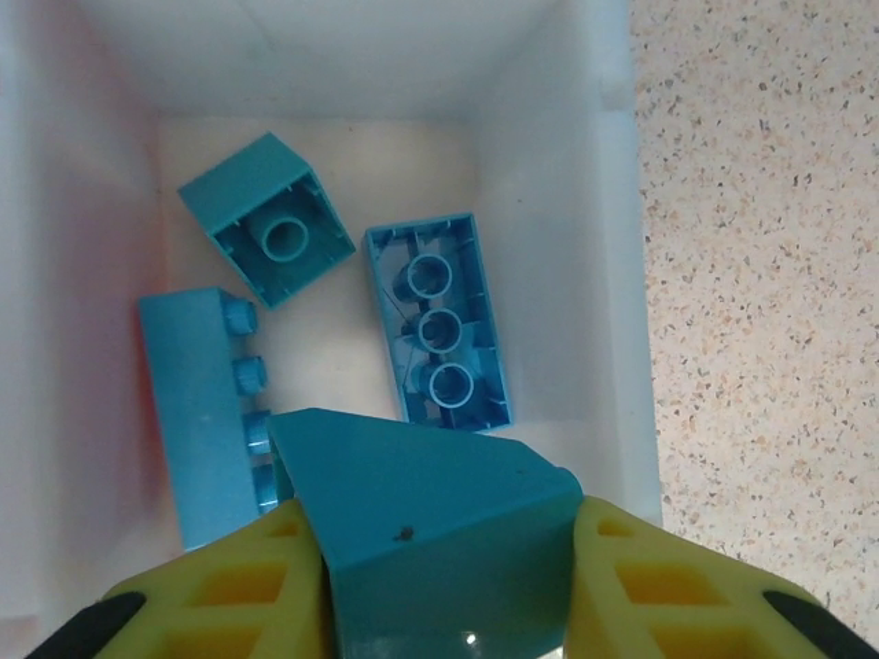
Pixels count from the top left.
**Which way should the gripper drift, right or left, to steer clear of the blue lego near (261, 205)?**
Right.

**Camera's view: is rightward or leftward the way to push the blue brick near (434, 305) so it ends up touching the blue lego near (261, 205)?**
Leftward.

